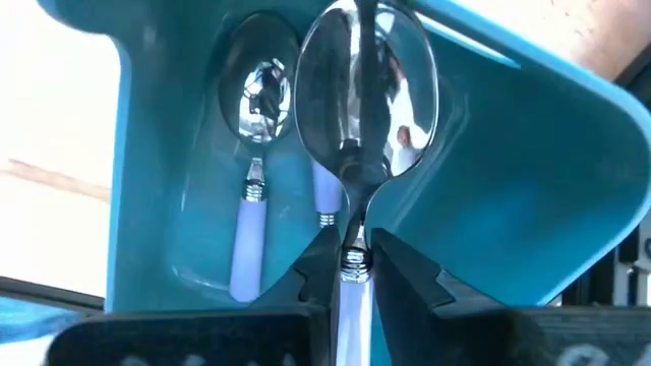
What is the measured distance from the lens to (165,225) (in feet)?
0.555

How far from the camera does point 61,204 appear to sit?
180mm

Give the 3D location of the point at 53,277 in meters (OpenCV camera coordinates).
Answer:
(-0.183, 0.062, 0.214)

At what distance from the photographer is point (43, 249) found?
0.200 meters

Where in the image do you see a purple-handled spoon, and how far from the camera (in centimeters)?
[363, 92], 8.7 centimeters

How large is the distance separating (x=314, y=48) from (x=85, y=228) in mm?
183

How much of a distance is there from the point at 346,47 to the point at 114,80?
114 mm

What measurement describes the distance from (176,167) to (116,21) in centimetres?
8.5

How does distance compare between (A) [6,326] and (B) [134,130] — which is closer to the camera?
(B) [134,130]

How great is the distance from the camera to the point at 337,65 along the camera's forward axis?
0.087 m

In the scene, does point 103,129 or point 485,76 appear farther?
point 103,129

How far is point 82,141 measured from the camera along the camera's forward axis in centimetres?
15.8

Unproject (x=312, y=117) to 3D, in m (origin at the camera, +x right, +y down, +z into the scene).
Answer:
(-0.005, -0.019, 0.095)

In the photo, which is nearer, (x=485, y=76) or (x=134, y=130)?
(x=134, y=130)

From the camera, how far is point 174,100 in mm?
126

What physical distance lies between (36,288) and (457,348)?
0.277 metres

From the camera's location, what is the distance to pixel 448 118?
15.2 cm

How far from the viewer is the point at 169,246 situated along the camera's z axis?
183 millimetres
